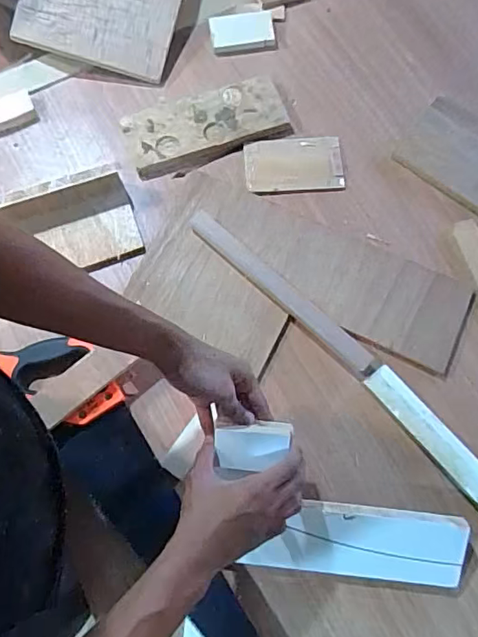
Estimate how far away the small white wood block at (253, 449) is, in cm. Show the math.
Opposite edges: (214, 445), (291, 445)
Actual size ≈ 8.3 cm
Apparent size = 291 − 214 = 77 px
Focal length ≈ 510 px
Distance from the camera = focal length × actual size ÷ apparent size = 510 × 8.3 ÷ 77 = 55.0 cm
